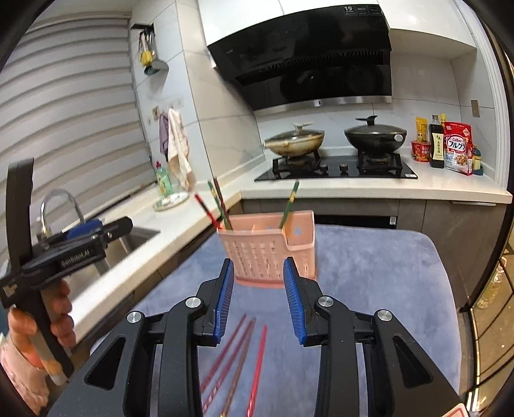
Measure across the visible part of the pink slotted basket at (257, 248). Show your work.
True size ≈ 16.2 cm
Edges: (265, 213), (269, 287)
Apparent size = √((269 − 265)² + (287 − 213)²) = 74 px
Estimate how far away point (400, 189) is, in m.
0.573
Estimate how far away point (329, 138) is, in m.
1.140
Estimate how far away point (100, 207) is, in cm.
81.7
